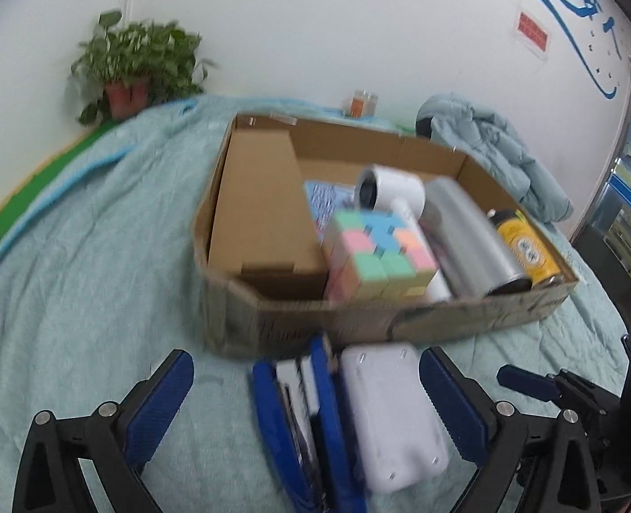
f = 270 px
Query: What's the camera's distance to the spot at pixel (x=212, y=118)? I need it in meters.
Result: 0.597 meters
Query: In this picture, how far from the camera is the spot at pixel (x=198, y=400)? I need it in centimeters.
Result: 15.4 centimeters
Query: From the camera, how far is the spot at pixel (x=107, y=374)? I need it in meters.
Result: 0.144 meters
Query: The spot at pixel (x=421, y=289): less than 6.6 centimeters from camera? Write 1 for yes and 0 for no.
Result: 0
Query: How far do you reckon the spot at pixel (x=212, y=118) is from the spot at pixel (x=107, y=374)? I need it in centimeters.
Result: 63.8 centimeters
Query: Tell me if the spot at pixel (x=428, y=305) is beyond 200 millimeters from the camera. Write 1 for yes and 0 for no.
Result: 0
